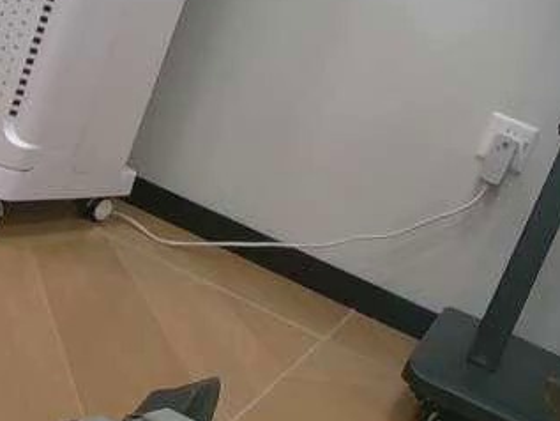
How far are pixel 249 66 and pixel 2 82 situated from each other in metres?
0.528

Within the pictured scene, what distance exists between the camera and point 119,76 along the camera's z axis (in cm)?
105.9

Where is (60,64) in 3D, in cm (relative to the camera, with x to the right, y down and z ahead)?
(-28.0, -18.8, 93.0)

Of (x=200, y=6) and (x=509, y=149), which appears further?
(x=200, y=6)

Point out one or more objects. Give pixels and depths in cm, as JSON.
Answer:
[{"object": "stand", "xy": [511, 382], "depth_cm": 89.6}]

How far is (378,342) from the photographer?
1162mm

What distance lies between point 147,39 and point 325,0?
1.221ft

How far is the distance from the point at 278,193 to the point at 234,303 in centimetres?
32.2

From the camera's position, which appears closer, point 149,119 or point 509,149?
point 509,149

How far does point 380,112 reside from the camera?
1267mm

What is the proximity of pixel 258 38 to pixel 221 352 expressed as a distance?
0.686 meters

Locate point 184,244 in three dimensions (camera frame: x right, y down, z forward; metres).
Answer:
(-0.171, 0.064, 1.281)

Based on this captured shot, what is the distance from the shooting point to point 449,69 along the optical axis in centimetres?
122.3

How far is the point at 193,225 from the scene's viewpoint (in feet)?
4.548

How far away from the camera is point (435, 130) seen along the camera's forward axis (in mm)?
1236

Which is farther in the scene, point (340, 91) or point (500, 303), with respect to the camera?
point (340, 91)

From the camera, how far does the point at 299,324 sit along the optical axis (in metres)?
1.096

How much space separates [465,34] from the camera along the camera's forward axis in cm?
121.1
